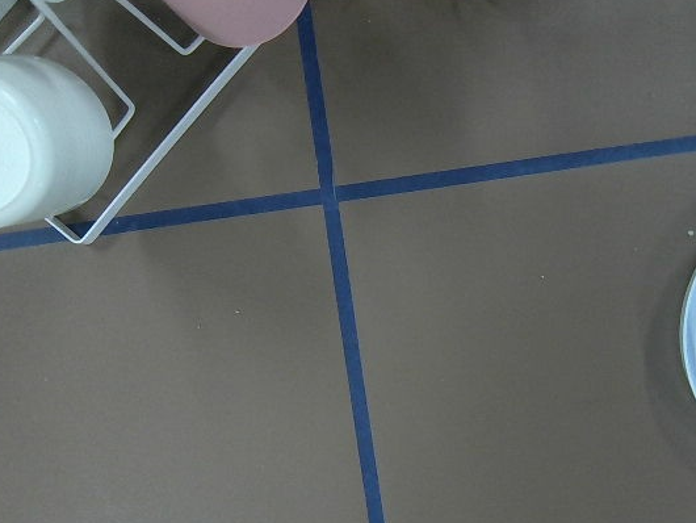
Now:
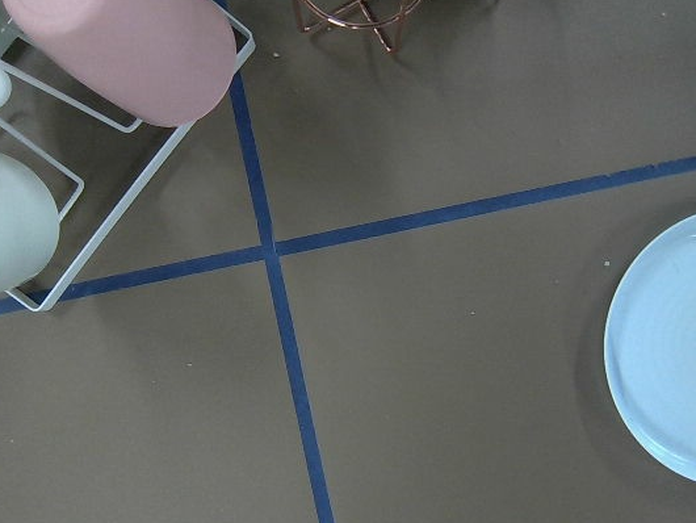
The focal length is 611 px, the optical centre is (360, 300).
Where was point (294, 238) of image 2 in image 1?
[356, 183]
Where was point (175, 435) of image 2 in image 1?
[217, 385]
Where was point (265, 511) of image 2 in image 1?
[308, 471]
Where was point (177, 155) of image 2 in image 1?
[236, 84]
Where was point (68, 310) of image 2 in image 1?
[111, 245]
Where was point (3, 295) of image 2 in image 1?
[43, 223]
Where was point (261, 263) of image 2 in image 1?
[319, 208]
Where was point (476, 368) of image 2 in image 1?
[540, 336]
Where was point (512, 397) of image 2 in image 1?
[577, 369]
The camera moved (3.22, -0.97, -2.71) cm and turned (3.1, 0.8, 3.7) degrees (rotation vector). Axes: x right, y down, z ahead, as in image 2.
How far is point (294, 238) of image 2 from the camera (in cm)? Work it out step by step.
In image 1: (356, 183)
Lens distortion: small
Corrected for the turn = (356, 183) rotated by (-3.1, -0.8, -3.7) degrees = (341, 218)
Parallax in x = 341 - 294 = 47 px
Pixels from centre = 341 - 360 = -19 px
Depth = (focal length × move right - pixels from centre × move ahead) / parallax = (611 × 3.22 - (-19) × (-2.71)) / 47 = (1967.42 - 51.49) / 47 = 1915.93 / 47 = 40.8 cm
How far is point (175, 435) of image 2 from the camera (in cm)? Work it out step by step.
In image 1: (217, 385)
Lens distortion: small
Corrected for the turn = (217, 385) rotated by (-3.1, -0.8, -3.7) degrees = (214, 429)
Parallax in x = 214 - 175 = 39 px
Pixels from centre = 214 - 360 = -146 px
Depth = (focal length × move right - pixels from centre × move ahead) / parallax = (611 × 3.22 - (-146) × (-2.71)) / 39 = (1967.42 - 395.66) / 39 = 1571.76 / 39 = 40.3 cm
